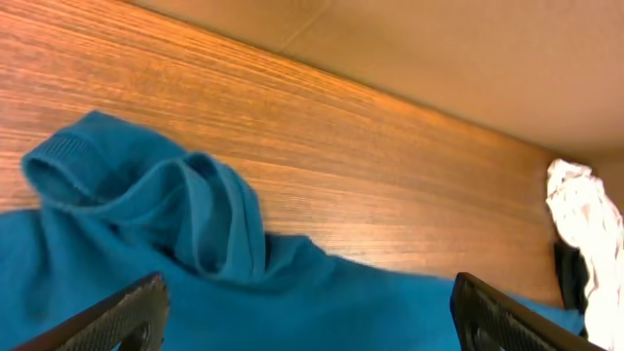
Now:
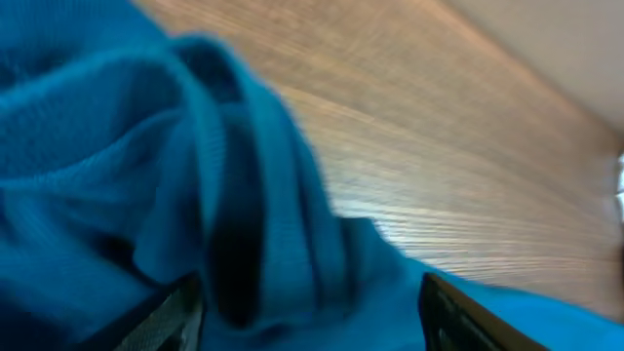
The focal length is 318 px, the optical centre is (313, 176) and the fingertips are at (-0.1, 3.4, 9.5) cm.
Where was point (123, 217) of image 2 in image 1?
[168, 239]
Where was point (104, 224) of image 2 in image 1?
[160, 239]
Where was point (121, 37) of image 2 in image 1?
[164, 156]
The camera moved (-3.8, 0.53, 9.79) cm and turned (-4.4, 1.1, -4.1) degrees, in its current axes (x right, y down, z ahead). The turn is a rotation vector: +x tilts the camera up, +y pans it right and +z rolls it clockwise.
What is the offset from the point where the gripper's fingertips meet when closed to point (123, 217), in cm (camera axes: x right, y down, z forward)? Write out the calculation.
In image 1: (168, 239)
Lens distortion: small
With the camera's turn undone = (168, 239) rotated by (4.4, -1.1, 4.1) degrees = (159, 204)
Disparity in x = 159 - 123 = 36 px
Pixels from centre = 159 - 313 = -154 px
Depth = (focal length * move right - pixels from centre * move ahead) / disparity = (318 * (-3.8) - (-154) * 9.79) / 36 = (-1208.4 - (-1507.66)) / 36 = 299.26 / 36 = 8.3 cm
Right of the camera = (x - centre x) * depth / focal length = (123 - 313) * 8.3 / 318 = -5.0 cm
Down from the camera = (y - centre y) * depth / focal length = (217 - 176) * 8.3 / 318 = 1.1 cm
From the fingertips = (right, down, depth) - fingertips = (-5.0, 1.1, 8.3) - (-0.1, 3.4, 9.5) = (-4.9, -2.3, -1.2) cm
Between the fingers? no
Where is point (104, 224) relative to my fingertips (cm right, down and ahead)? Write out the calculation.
In image 1: (160, 239)
Lens distortion: small
With the camera's turn undone = (160, 239) rotated by (4.4, -1.1, 4.1) degrees = (151, 203)
Disparity in x = 151 - 104 = 47 px
Pixels from centre = 151 - 313 = -162 px
Depth = (focal length * move right - pixels from centre * move ahead) / disparity = (318 * (-3.8) - (-162) * 9.79) / 47 = (-1208.4 - (-1585.98)) / 47 = 377.58 / 47 = 8.0 cm
Right of the camera = (x - centre x) * depth / focal length = (104 - 313) * 8.0 / 318 = -5.3 cm
Down from the camera = (y - centre y) * depth / focal length = (224 - 176) * 8.0 / 318 = 1.2 cm
From the fingertips = (right, down, depth) - fingertips = (-5.3, 1.2, 8.0) - (-0.1, 3.4, 9.5) = (-5.2, -2.2, -1.5) cm
Between the fingers? no
